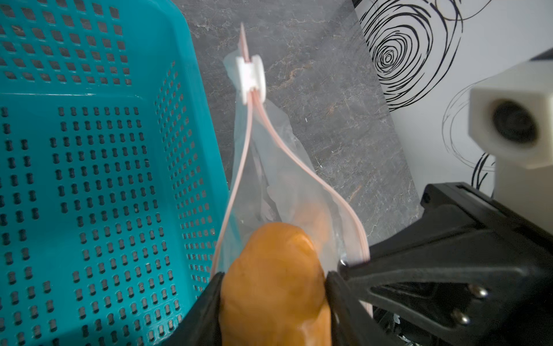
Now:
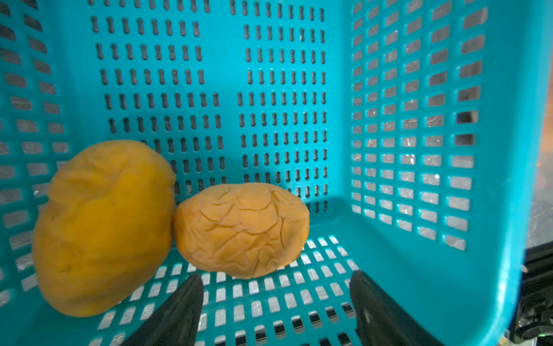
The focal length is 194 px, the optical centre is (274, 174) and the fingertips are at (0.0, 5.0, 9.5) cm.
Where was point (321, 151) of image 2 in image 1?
[166, 275]
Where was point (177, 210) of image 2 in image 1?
out of view
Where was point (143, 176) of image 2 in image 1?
out of view
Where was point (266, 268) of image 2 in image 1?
out of view
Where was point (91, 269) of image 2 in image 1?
out of view
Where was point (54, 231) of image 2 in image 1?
out of view
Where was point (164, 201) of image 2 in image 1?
out of view
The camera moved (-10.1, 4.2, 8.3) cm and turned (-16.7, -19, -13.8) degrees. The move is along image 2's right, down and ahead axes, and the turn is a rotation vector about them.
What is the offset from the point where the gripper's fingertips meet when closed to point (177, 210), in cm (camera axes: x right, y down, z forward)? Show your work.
In image 1: out of view, so can't triangulate
Depth ≈ 11.8 cm
Right of the camera = (x - centre x) · depth / focal length = (177 - 274) · 11.8 / 194 = -5.9 cm
Down from the camera = (y - centre y) · depth / focal length = (210 - 174) · 11.8 / 194 = 2.2 cm
From the fingertips = (right, down, depth) - fingertips = (-5.9, 2.2, 11.8) - (0.0, 5.0, 9.5) = (-5.9, -2.8, 2.3) cm
Would the fingertips close on that exact spot? no
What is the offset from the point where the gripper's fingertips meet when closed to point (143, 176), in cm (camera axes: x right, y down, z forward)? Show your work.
In image 1: out of view, so can't triangulate
Depth ≈ 10.4 cm
Right of the camera = (x - centre x) · depth / focal length = (143 - 274) · 10.4 / 194 = -7.0 cm
Down from the camera = (y - centre y) · depth / focal length = (176 - 174) · 10.4 / 194 = 0.1 cm
From the fingertips = (right, down, depth) - fingertips = (-7.0, 0.1, 10.4) - (0.0, 5.0, 9.5) = (-7.0, -4.9, 0.9) cm
Would the fingertips close on that exact spot? no
